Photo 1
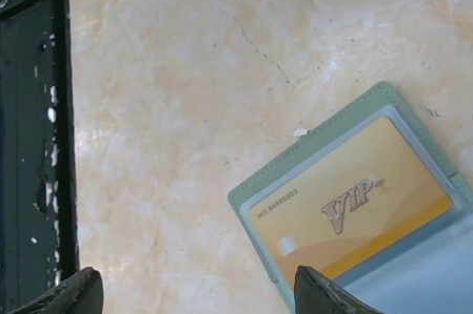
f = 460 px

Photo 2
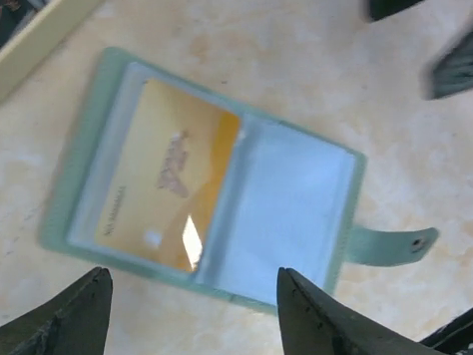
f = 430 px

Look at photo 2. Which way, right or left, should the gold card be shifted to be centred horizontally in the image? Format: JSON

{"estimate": "right"}

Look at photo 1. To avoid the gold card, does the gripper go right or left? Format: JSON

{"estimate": "left"}

